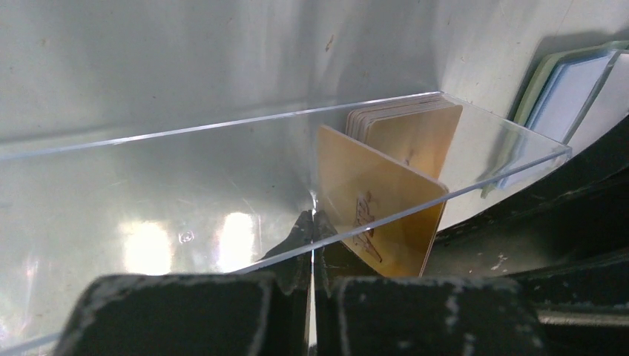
### depth of the spot at (603, 209)
Write numbers in words.
Four inches.

### Q: distance between the spot at (71, 167) and the spot at (507, 59)? Write numbers in words.
Eight inches.

### The spot at (509, 112) vs the spot at (507, 59), which is nearer the lens?
The spot at (507, 59).

### At what distance from the camera does the spot at (185, 267) appear? Write numbers in words.
Five inches.

### Which one is less deep in the scene, the spot at (235, 154) or the spot at (71, 167)?
The spot at (71, 167).

### Give the depth of the spot at (536, 208) relative to the camera. Write numbers in words.
Four inches.

### Distance of the spot at (235, 154) relative to the spot at (536, 208)? Write numbers in words.
Four inches.

